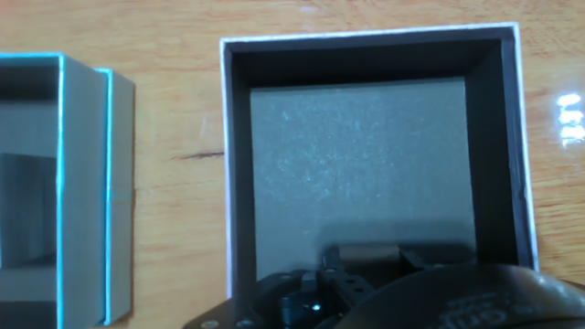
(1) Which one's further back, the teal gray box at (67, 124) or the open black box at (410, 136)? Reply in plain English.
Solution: The open black box is deeper.
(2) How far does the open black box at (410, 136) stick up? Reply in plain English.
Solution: It stands 7.8 centimetres high.
